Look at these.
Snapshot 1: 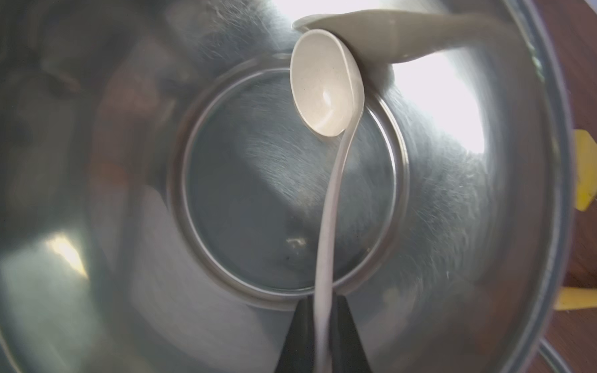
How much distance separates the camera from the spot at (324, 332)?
2.9 in.
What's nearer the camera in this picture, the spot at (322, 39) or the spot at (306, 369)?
The spot at (306, 369).
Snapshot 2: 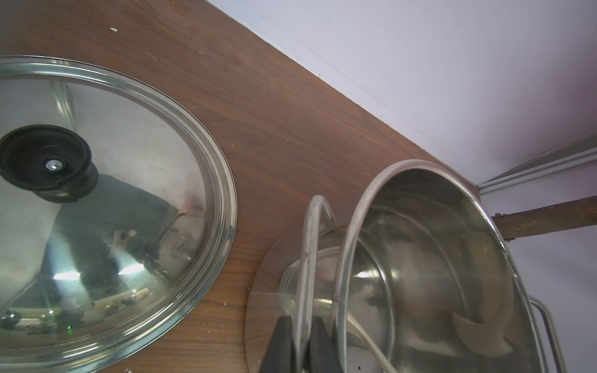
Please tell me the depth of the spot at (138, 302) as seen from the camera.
6.5 in.
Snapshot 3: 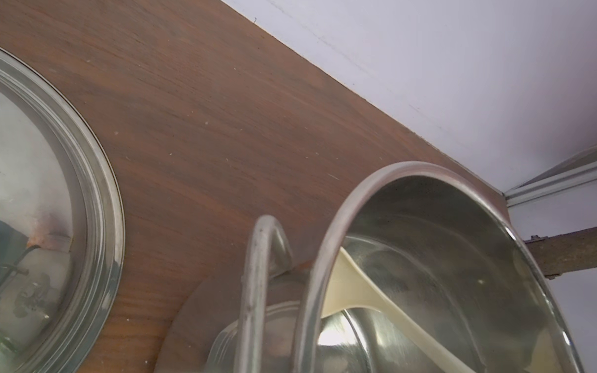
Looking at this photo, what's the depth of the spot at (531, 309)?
10.0 in.
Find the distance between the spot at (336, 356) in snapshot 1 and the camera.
2.4 in.
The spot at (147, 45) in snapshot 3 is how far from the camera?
12.7 in.
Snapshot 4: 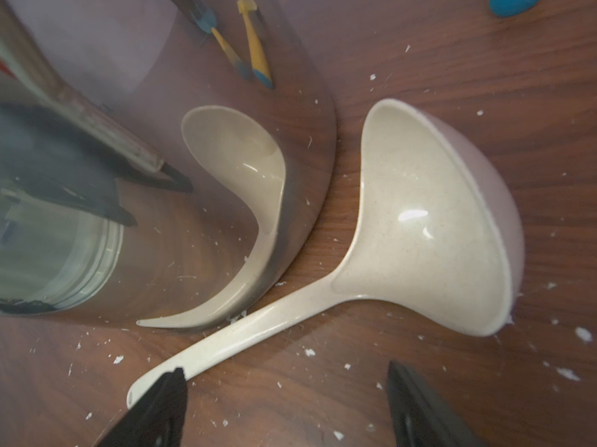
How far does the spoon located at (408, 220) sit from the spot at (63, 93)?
5.4 in.
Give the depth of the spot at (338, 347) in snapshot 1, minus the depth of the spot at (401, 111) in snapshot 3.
-21.9 in.
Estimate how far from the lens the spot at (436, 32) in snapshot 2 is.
14.5 in.
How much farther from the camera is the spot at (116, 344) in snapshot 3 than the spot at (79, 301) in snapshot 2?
2.3 in.
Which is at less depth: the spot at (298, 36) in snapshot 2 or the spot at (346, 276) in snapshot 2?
The spot at (346, 276) in snapshot 2.
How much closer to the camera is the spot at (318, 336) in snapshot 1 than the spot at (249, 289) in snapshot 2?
6.7 in.
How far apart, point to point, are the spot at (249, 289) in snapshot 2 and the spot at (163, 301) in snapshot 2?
3.3 in.
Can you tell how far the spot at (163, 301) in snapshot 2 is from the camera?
7.5 in.
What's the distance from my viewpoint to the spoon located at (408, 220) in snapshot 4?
5.5 in.
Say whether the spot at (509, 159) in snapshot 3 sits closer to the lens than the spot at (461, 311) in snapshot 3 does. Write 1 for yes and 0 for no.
0
